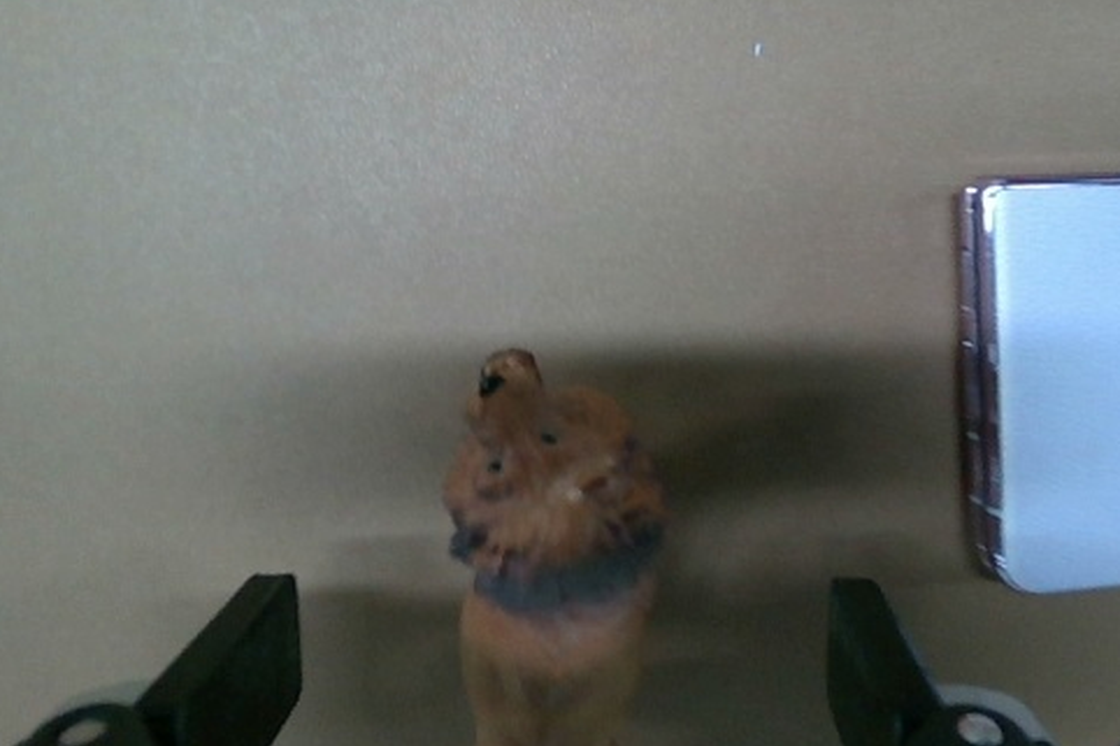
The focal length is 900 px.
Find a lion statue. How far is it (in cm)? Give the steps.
Position in the image: (549, 563)
Edges: (470, 577), (656, 577)
Apparent size = 656 - 470 = 186 px
True size ≈ 2.9 cm
Distance = focal length × true size / apparent size = 900 × 2.9 / 186 = 14.0 cm
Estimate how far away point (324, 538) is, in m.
0.188
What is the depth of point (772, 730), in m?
0.196
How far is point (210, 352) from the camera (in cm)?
18.5
